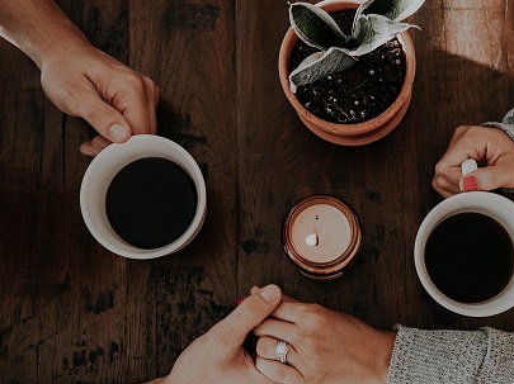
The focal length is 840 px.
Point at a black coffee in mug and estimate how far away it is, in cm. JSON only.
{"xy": [470, 257], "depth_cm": 67.4}
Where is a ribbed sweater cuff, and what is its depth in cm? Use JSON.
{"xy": [435, 364], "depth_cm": 68.8}
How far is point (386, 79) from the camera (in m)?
0.648
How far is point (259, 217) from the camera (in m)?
0.727
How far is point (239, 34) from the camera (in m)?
0.745
